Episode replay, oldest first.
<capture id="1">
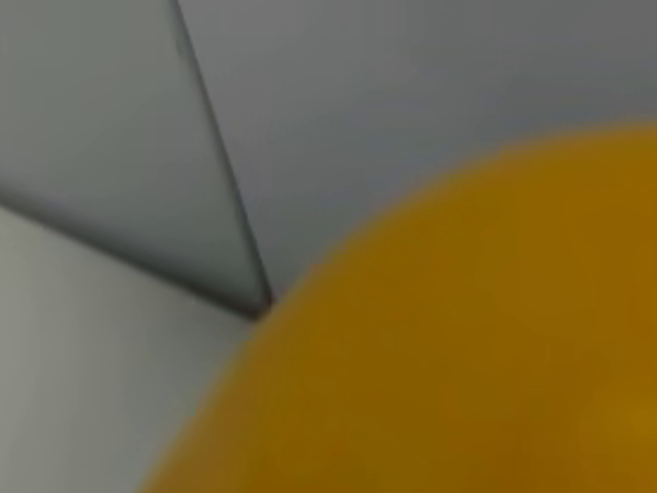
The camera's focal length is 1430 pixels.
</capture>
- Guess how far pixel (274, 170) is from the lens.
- Looks like 38.1 centimetres.
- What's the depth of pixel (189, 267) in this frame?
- 46.6 centimetres from the camera.
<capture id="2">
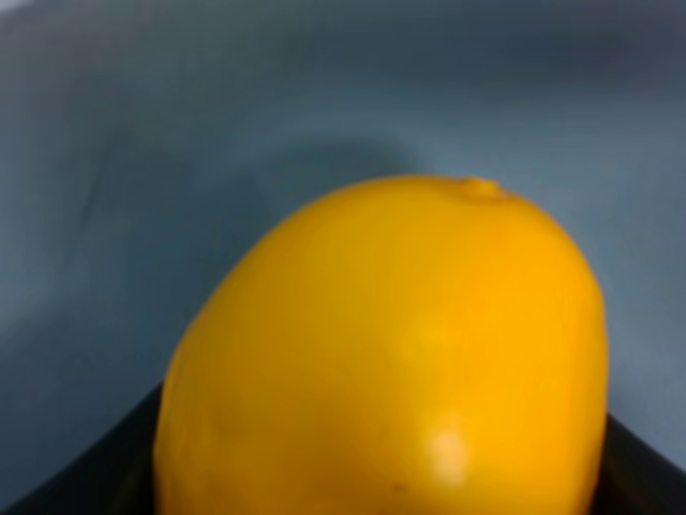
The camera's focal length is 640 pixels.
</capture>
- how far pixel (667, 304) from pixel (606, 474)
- 6.9 centimetres
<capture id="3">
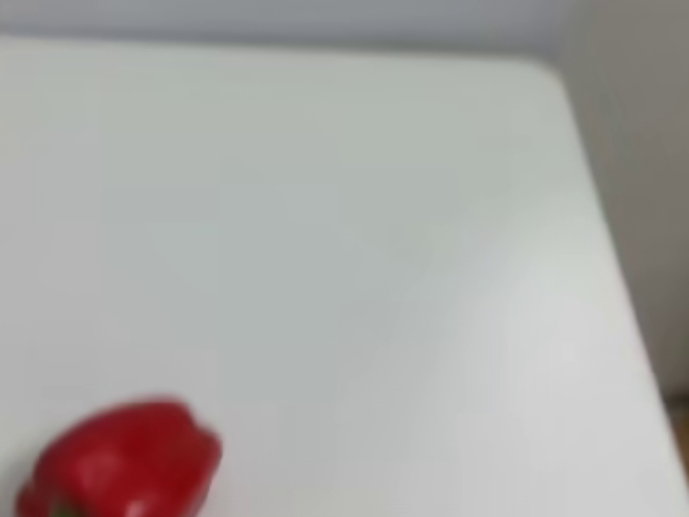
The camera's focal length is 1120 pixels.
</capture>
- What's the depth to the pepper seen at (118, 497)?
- Its depth is about 49.3 centimetres.
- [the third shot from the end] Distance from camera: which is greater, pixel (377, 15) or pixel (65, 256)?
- Pixel (65, 256) is deeper.
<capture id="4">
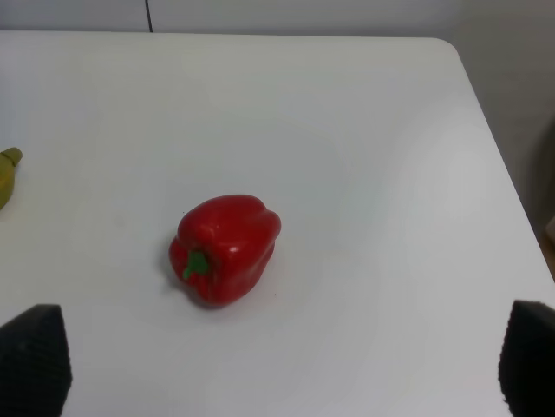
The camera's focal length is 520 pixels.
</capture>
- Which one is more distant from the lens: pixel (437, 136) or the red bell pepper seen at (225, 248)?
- Pixel (437, 136) is the farther one.
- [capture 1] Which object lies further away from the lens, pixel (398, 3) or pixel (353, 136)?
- Probably pixel (353, 136).
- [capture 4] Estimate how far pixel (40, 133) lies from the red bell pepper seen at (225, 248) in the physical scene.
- Looks like 30.1 centimetres.
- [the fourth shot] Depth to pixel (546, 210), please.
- 96.9 centimetres, roughly.
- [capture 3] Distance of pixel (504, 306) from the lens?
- 67.7 centimetres or so.
